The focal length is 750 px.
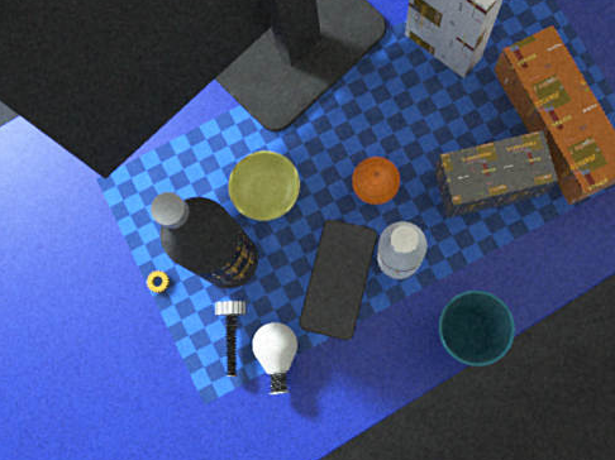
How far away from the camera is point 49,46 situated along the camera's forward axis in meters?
0.634

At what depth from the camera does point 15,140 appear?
100.9 cm

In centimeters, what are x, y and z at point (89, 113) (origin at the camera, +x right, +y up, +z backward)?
(-21.9, 11.8, -75.8)

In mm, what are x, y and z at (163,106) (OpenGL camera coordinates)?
(-165, 142, -866)

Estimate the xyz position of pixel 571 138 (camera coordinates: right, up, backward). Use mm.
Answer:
(315, 110, -883)

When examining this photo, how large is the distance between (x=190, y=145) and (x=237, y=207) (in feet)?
0.381

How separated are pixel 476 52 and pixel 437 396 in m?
1.009

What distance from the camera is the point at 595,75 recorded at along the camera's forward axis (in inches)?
38.00

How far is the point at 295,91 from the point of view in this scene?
38.64 inches

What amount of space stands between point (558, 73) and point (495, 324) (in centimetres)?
31.4

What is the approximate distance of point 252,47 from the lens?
0.998 m

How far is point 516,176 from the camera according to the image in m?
0.871

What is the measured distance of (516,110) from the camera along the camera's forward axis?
0.961 metres

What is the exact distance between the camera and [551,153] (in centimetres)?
91.5

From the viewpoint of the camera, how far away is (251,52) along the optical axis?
99.6 cm

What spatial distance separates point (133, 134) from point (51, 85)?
0.190m
